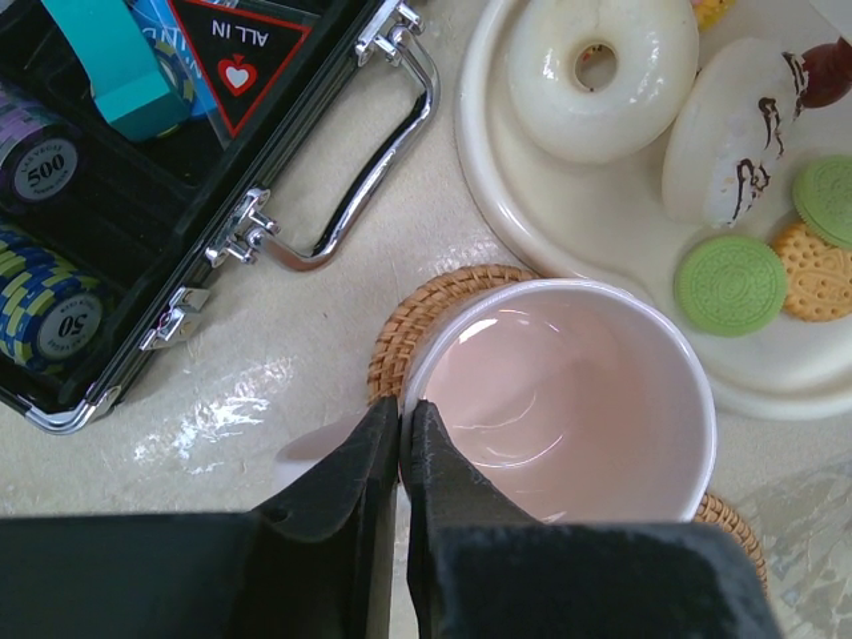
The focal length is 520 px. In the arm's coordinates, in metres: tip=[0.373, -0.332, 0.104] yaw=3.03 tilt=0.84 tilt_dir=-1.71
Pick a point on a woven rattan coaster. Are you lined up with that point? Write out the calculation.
Woven rattan coaster: pixel (406, 325)
Where the gripper would land if lowered straight down: (407, 378)
Gap right in the picture ≈ -0.001 m
Gap up in the picture ≈ 0.023 m
Picture right, in the arm's axes = (cos(yaw), sin(yaw)) = (cos(3.03), sin(3.03)) = (-0.994, 0.111)
Picture up, in the arm's axes = (-sin(yaw), cos(yaw)) = (-0.111, -0.994)
Move = gap right × picture right + gap up × picture up = -0.001 × (-0.994, 0.111) + 0.023 × (-0.111, -0.994) = (-0.002, -0.023) m
Goal = tip + move = (0.373, -0.332) + (-0.002, -0.023) = (0.371, -0.355) m
Length of the move = √((-0.002)² + (-0.023)²) = 0.023 m
Lined up (within 0.02 m)? 0.023 ≥ 0.02, so no
